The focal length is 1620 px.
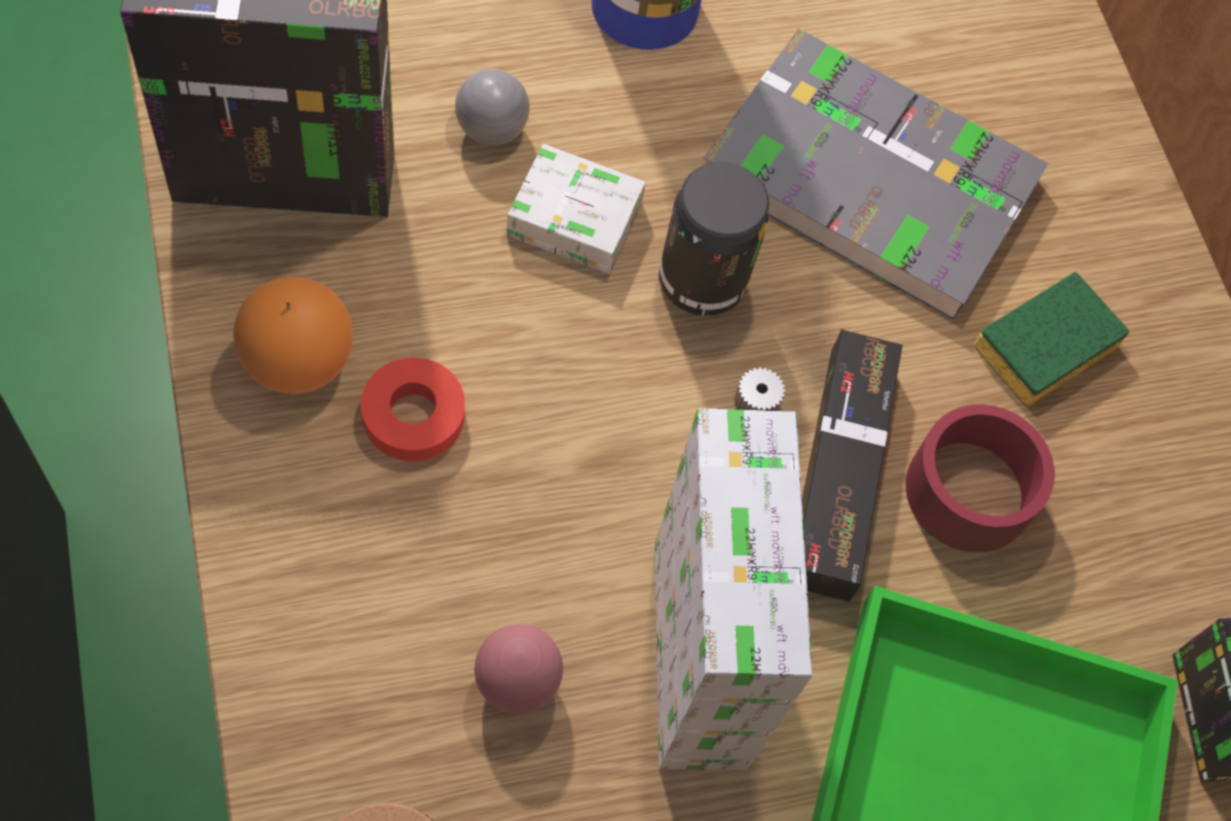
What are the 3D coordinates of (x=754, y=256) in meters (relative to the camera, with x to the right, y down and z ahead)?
(0.097, -0.108, 1.135)

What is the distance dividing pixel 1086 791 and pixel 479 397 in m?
0.487

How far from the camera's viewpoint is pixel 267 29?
1.013 meters

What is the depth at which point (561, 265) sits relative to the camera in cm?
119.9

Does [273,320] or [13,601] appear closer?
[273,320]

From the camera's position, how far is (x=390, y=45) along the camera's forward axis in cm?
127.3

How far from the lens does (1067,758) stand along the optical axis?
3.497ft

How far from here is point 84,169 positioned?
2.272 metres

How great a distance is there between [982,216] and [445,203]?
405 mm

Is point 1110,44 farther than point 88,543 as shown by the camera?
No

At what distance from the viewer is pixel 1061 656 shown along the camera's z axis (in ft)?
3.511

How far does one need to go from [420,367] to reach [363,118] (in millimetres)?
175

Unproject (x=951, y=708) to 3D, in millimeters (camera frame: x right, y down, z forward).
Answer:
(223, 198, 1074)

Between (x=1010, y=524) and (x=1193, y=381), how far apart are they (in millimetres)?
227

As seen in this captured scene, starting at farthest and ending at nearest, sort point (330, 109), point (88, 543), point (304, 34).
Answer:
point (88, 543) → point (330, 109) → point (304, 34)

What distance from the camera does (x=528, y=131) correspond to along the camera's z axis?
1.250 m

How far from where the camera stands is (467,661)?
1.059 metres
